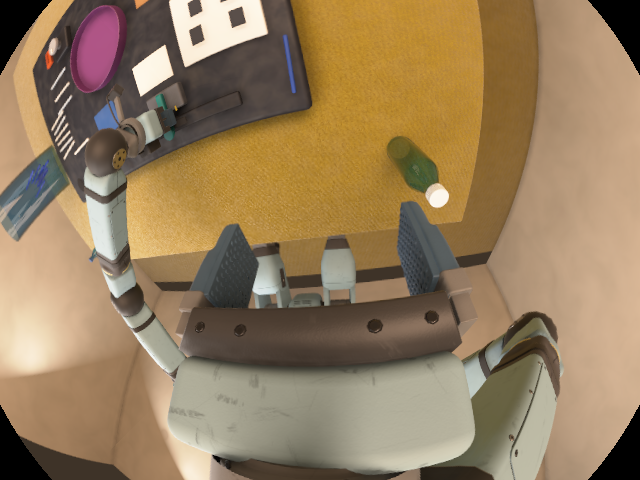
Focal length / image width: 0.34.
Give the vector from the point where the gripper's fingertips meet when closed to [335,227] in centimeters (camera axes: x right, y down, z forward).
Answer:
(4.4, -3.4, 49.0)

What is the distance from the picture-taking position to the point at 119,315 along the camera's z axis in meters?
1.58

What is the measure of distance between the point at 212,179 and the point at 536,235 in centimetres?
201.3

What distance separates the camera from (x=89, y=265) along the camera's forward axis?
1295 millimetres

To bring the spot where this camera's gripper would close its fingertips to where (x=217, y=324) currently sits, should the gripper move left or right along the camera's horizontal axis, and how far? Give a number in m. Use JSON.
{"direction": "left", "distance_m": 0.037}

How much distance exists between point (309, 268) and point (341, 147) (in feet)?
4.95

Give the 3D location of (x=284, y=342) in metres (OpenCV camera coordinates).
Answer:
(-0.011, 0.031, 0.060)

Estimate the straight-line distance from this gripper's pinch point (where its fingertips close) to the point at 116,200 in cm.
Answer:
36.4

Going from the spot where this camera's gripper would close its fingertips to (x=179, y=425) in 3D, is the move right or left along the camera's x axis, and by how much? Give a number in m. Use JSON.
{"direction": "left", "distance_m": 0.044}

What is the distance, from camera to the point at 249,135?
1.436ft

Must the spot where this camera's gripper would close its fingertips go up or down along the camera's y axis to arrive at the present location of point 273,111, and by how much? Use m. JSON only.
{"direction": "up", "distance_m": 0.247}

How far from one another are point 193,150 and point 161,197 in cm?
22.0

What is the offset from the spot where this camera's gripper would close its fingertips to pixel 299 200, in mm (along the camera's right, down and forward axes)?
(-54, -101, 429)

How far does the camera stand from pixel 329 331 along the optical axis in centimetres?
6.0

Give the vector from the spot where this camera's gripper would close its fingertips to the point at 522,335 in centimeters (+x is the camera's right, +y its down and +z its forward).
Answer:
(24.9, 12.0, 3.4)

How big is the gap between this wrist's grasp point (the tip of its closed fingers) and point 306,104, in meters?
0.34

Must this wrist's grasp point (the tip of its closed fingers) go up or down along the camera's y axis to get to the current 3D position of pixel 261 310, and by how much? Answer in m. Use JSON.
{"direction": "down", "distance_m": 0.026}

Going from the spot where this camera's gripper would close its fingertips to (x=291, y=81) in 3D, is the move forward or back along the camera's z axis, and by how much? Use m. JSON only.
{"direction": "forward", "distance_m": 0.185}

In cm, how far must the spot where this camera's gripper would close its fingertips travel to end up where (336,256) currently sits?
70.6

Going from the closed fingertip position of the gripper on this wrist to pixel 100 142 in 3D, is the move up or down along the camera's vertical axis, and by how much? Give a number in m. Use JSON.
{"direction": "up", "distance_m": 0.133}
